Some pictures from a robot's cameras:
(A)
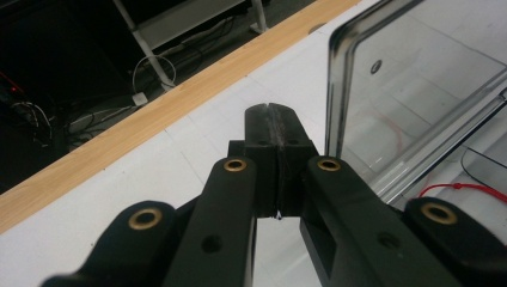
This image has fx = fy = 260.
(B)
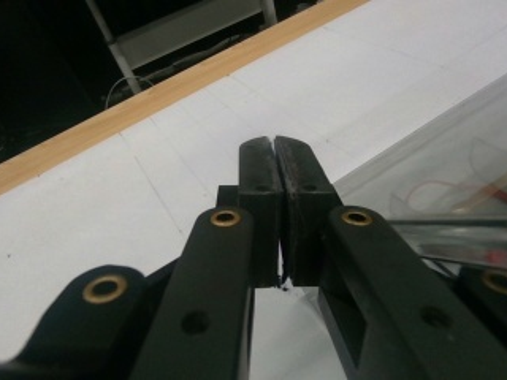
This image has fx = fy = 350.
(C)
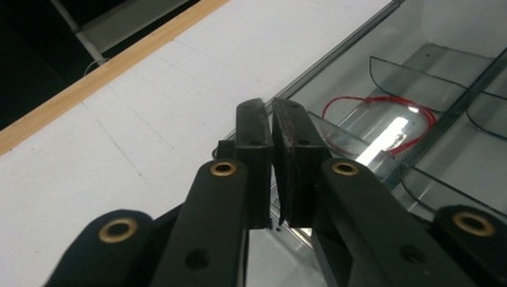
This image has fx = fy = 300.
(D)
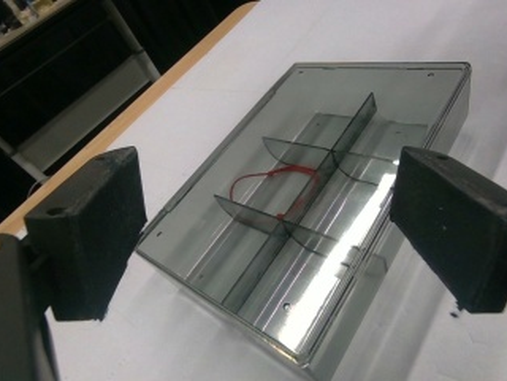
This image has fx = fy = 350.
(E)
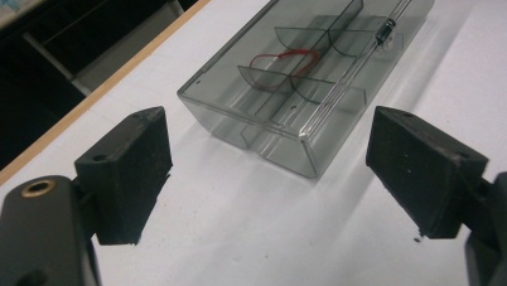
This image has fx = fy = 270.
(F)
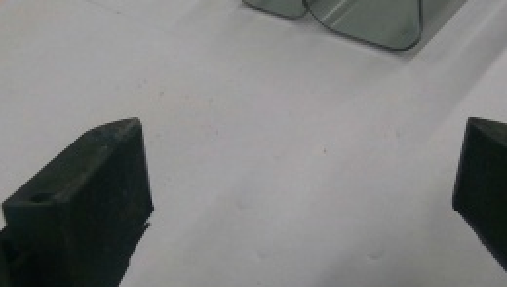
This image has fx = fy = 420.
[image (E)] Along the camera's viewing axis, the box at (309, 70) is 230 millimetres out.
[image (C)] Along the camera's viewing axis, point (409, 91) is 196 millimetres out.
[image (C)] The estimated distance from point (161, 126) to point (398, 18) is 190 millimetres.
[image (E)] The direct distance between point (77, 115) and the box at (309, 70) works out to 378 millimetres.
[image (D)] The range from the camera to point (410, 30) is 329 millimetres.
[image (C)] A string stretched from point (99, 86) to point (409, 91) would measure 335 millimetres.
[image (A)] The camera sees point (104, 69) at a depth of 1374 millimetres.
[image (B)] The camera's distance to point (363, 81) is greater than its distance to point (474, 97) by 45 millimetres.
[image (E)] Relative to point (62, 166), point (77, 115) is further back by 119 millimetres.
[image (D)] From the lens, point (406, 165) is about 85 millimetres away.
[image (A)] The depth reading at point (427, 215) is 60 millimetres.
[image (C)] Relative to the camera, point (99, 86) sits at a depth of 360 millimetres.
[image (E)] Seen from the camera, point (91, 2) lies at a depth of 1401 millimetres.
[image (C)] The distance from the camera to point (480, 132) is 163 millimetres.
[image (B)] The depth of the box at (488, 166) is 198 millimetres.
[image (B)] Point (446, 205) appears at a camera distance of 189 millimetres.
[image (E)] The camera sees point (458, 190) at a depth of 65 millimetres.
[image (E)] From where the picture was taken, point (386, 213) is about 147 millimetres away.
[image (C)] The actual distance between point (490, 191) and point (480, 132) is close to 37 millimetres.
